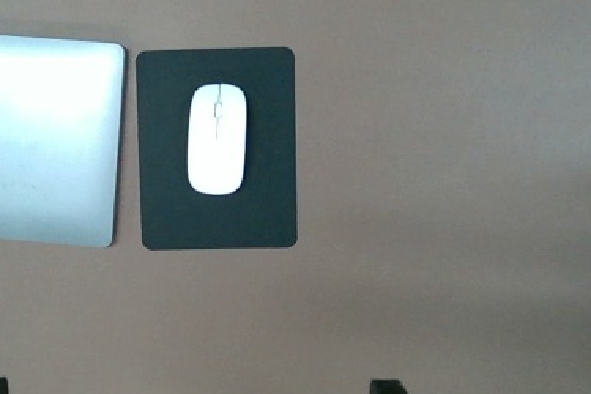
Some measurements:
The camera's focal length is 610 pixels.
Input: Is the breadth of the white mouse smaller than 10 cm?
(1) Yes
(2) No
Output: 1
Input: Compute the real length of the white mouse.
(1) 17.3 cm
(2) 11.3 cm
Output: 2
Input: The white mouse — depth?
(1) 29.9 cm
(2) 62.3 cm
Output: 2
